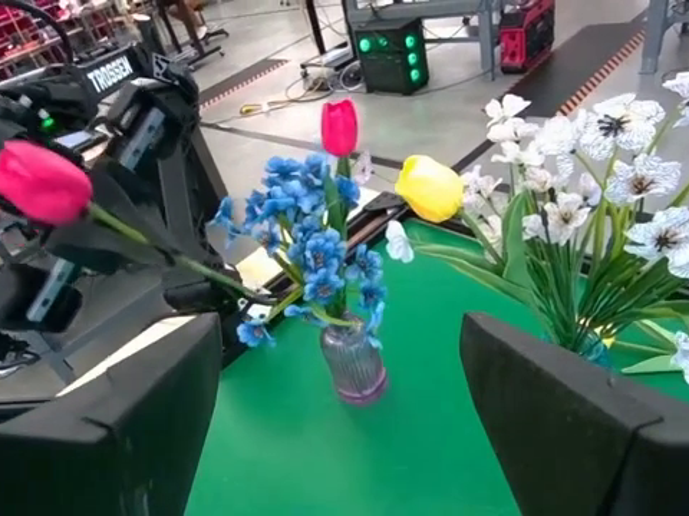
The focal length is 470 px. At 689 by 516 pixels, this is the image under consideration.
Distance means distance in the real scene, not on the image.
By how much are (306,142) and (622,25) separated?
2484 millimetres

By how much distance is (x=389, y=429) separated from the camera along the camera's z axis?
523mm

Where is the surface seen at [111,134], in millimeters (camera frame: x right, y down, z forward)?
(-162, -86, 308)

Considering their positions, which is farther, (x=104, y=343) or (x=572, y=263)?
(x=104, y=343)

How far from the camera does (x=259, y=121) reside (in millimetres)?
4020

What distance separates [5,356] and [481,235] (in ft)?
7.733

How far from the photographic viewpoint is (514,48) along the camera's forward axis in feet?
10.883

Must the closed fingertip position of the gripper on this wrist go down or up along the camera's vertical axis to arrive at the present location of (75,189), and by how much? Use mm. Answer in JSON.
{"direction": "up", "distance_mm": 53}

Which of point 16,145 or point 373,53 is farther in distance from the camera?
point 373,53

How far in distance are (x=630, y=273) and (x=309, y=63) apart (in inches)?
189.08

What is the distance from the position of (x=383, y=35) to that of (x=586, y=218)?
11.725 ft

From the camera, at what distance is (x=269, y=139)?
3598 mm

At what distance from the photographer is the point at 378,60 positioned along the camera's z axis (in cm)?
366.3

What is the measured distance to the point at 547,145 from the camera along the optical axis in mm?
268

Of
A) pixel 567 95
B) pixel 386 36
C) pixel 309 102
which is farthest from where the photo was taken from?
pixel 309 102

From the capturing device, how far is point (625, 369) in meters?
0.514

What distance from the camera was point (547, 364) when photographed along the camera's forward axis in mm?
80

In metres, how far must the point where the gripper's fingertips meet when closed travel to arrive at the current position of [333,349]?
0.393

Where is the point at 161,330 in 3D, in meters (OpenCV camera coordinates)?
(-0.306, 0.121, 0.753)

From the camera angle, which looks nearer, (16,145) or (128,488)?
(128,488)

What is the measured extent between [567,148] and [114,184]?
26.8 cm

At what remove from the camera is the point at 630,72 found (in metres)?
3.013

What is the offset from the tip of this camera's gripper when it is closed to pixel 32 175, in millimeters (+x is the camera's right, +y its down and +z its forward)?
(-155, -58, 106)

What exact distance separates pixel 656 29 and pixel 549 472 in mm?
3782

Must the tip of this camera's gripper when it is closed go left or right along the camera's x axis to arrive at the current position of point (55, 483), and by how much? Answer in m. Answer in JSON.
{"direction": "left", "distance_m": 0.029}

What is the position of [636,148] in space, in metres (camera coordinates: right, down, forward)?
(0.144, -0.055, 0.243)

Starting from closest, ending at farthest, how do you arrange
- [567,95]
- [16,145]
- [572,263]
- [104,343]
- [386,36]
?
1. [16,145]
2. [572,263]
3. [104,343]
4. [567,95]
5. [386,36]
